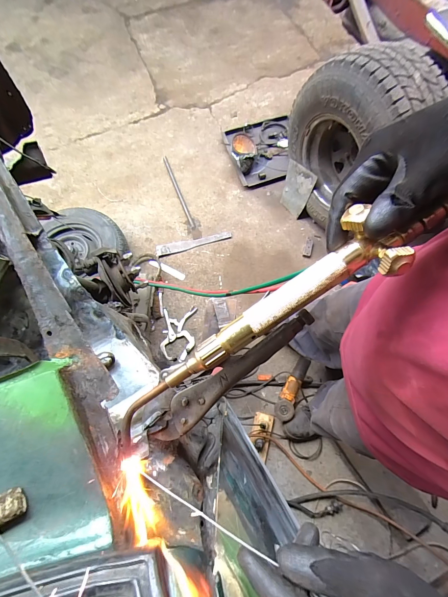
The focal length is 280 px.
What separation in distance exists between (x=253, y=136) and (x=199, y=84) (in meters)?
0.542

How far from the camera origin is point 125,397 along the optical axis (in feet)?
1.379

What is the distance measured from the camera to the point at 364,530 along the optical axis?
1.103 m

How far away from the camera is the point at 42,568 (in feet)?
0.726

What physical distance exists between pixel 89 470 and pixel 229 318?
34.54 inches

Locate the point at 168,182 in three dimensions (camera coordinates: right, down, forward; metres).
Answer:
(-0.332, -0.695, 1.689)

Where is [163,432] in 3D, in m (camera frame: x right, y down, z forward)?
(-0.064, 0.143, 0.302)

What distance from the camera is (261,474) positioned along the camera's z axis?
38.8 cm

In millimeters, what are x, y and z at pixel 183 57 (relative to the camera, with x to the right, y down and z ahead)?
(-283, -1685, 1978)

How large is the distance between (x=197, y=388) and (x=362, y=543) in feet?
4.217

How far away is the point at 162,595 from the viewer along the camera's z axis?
210 mm

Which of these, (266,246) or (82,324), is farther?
(266,246)

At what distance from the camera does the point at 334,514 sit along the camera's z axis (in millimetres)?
1116

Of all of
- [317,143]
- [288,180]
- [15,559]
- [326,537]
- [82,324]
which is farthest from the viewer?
[288,180]

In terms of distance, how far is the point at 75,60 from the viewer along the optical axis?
1.928 metres

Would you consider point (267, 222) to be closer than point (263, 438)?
No

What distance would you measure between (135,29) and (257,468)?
8.821 feet

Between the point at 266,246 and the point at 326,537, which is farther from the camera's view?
the point at 266,246

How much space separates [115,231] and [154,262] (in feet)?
0.802

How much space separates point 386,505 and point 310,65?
281.4 cm

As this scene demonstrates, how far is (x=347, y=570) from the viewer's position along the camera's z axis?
0.679ft

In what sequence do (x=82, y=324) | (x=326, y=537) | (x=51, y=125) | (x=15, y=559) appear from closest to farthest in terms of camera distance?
(x=15, y=559) < (x=82, y=324) < (x=326, y=537) < (x=51, y=125)

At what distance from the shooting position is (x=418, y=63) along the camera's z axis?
97.3 cm
